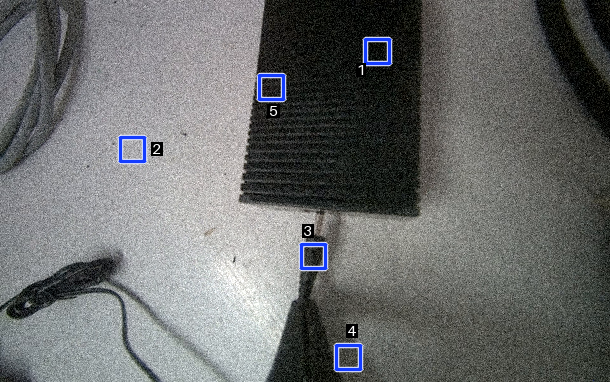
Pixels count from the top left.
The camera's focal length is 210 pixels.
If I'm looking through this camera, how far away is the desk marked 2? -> 146 millimetres
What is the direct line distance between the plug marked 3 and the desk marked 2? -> 143 millimetres
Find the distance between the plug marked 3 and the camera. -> 91 millimetres
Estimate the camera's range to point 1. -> 81 millimetres
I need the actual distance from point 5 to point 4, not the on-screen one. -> 114 millimetres
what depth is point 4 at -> 92 millimetres
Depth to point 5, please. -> 92 millimetres
